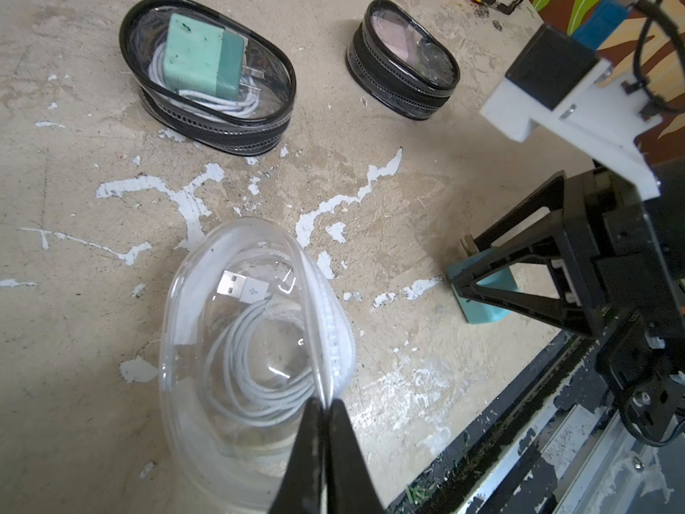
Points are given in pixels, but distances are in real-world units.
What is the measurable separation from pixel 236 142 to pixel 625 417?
1.225ft

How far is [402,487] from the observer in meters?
0.176

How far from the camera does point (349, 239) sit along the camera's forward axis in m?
0.214

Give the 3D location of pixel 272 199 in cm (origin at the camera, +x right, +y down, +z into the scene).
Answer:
(-5.0, -3.8, 19.9)

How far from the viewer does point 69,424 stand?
0.408 ft

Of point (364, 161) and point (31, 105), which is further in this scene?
point (364, 161)

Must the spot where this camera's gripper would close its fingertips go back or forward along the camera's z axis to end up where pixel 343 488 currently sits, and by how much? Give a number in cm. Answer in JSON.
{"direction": "back", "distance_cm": 3.4}

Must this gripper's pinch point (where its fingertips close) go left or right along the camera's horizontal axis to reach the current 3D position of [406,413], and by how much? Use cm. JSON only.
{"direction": "right", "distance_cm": 4.7}

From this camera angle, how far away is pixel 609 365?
269 mm

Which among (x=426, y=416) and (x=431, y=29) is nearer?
(x=426, y=416)

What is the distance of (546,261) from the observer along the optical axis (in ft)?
0.564

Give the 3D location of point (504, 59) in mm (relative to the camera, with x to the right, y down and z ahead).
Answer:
(213, -245, 395)

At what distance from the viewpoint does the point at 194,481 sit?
0.415 ft

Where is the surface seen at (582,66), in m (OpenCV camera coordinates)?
(0.111, -0.083, 0.141)

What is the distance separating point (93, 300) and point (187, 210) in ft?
0.219

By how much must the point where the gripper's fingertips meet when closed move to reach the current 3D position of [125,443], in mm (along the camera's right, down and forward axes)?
(-96, 33, 35)

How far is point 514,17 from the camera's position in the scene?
448 millimetres

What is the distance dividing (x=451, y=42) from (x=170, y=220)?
0.374 m

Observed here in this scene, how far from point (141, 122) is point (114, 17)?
0.085m

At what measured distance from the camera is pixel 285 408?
144 millimetres

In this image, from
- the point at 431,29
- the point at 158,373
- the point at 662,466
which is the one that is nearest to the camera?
the point at 158,373

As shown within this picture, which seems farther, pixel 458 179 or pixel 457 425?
pixel 458 179

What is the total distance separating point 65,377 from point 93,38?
0.202 m

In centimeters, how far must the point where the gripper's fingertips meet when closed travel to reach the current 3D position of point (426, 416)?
12.8

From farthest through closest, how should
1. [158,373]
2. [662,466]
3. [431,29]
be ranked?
1. [431,29]
2. [662,466]
3. [158,373]

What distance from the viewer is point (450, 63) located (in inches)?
10.98

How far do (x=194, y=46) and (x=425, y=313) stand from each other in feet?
0.753
